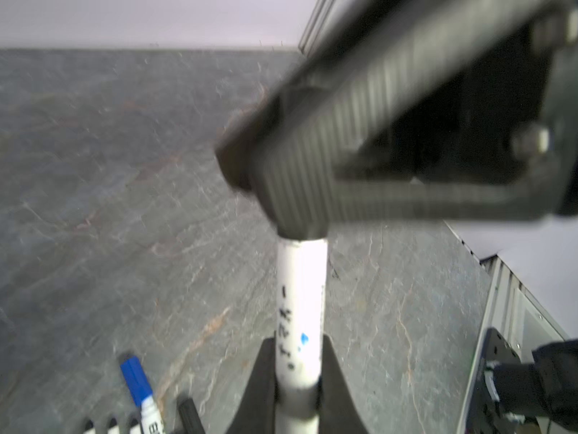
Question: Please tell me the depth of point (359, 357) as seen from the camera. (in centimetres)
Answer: Approx. 31.5 centimeters

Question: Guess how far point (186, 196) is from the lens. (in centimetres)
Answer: Approx. 31.4 centimeters

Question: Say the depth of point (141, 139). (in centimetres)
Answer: Approx. 32.3 centimeters

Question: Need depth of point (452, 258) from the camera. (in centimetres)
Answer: Approx. 50.9 centimeters

